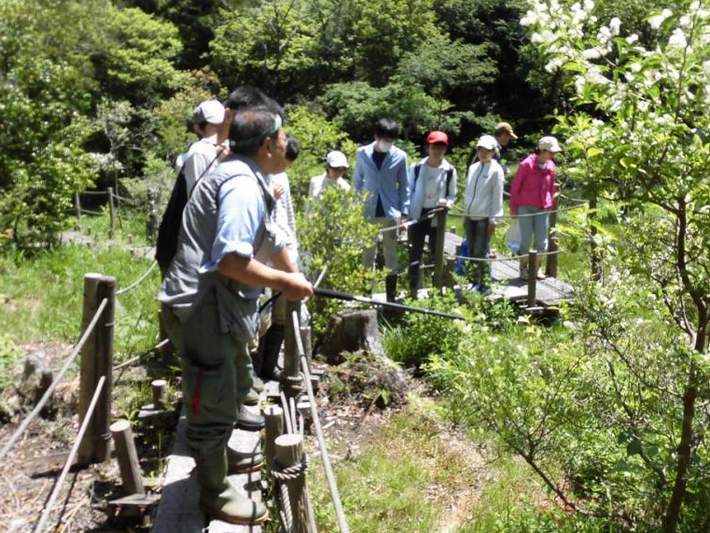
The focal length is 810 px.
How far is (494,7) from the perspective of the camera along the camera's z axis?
23.8m

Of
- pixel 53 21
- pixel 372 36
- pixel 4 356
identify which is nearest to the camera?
pixel 4 356

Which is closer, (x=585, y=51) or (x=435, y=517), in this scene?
(x=585, y=51)

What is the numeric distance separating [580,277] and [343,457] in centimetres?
227

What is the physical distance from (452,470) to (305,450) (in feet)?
3.00

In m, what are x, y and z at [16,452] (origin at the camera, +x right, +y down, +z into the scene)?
(-2.01, 1.10, 4.93)

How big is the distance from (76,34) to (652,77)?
20697 millimetres

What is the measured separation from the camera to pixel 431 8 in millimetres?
23332

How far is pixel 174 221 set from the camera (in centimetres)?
380

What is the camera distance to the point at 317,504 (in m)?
4.25

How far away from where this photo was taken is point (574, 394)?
345 cm

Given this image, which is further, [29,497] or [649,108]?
[29,497]

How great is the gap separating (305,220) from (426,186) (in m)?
1.80

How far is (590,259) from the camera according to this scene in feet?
11.1

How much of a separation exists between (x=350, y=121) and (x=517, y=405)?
58.6 feet

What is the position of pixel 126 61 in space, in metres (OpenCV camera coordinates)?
(-6.49, -5.83, 23.30)

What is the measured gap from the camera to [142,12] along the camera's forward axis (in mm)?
25871

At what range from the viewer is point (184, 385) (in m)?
3.33

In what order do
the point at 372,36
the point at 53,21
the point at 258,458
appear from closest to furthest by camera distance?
the point at 258,458 → the point at 53,21 → the point at 372,36

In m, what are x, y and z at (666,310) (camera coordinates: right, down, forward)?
(1.24, 0.18, 3.20)

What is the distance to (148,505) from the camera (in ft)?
12.9

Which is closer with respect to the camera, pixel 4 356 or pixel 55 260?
pixel 4 356

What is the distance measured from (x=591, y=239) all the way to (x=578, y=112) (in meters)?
0.48
